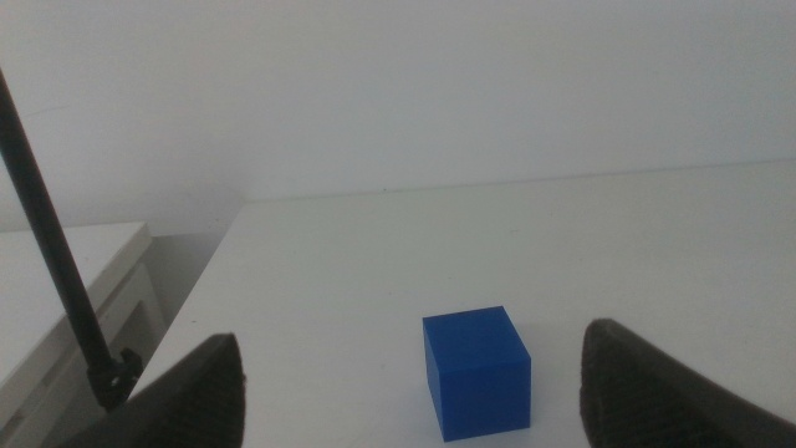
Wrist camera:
- Distance from the jaw tips to the blue cube near <476, 354> along the approach axis in centimeters?
- ~15.2 cm
- left or right of the gripper, the blue cube near <476, 354>?
- right
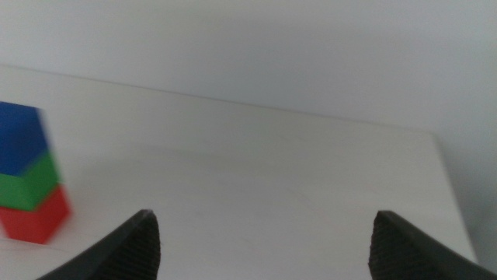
- Distance from the jaw tips to the blue cube near <23, 140> along the approach axis in centimeters?
- ~20.9 cm
- left or right of the gripper, the blue cube near <23, 140>?
- left
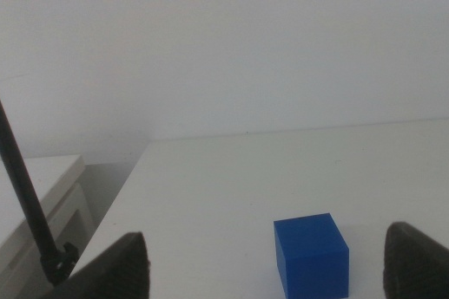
- Distance from the jaw tips to the blue cube near <311, 246> along the approach axis in centimeters?
- ~15.2 cm
- left or right of the gripper, the blue cube near <311, 246>?
- right
